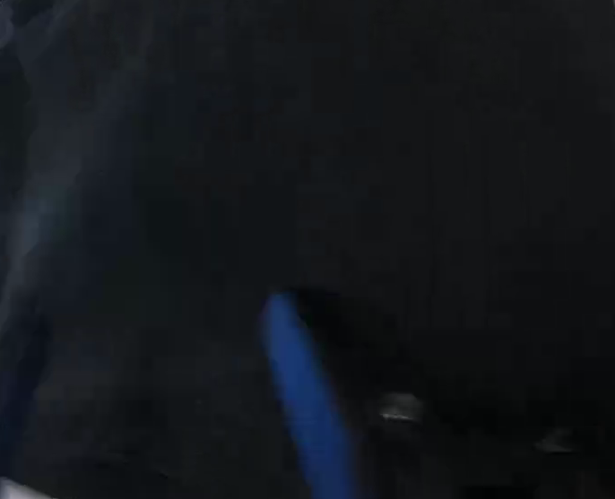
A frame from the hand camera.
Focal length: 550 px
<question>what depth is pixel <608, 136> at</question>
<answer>9.5 cm.</answer>
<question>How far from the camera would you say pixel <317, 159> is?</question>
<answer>12.4 cm.</answer>
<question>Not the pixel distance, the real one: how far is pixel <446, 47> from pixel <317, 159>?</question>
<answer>3.8 cm.</answer>
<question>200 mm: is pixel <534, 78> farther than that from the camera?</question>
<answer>No.</answer>
